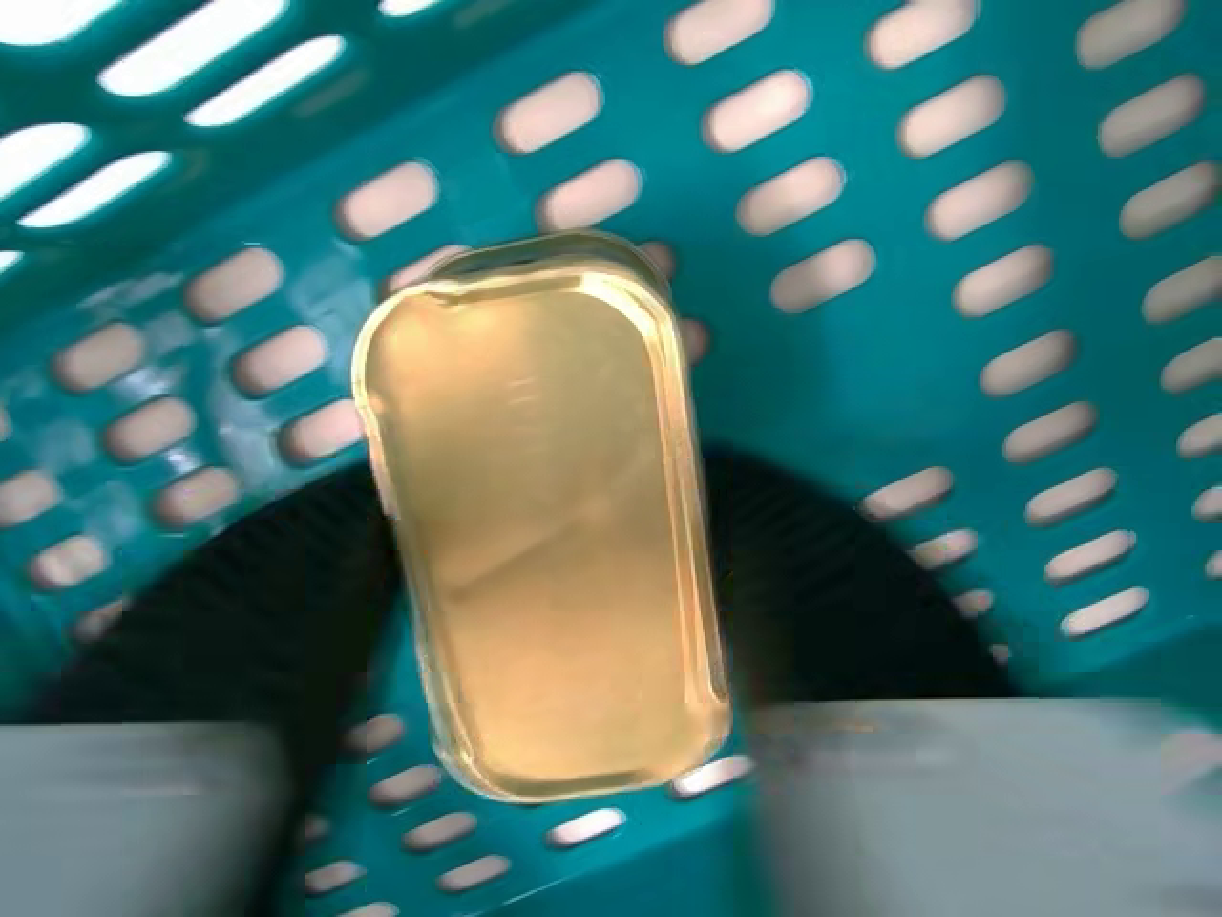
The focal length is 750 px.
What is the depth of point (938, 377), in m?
0.16
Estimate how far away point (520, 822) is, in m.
0.20
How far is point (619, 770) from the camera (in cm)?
13.3
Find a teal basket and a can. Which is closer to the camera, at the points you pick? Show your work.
Teal basket: pixel (930, 214), depth ≈ 15.3 cm
Can: pixel (520, 381), depth ≈ 10.7 cm
Compare the depths: 10.7 < 15.3
Closer to the camera: can
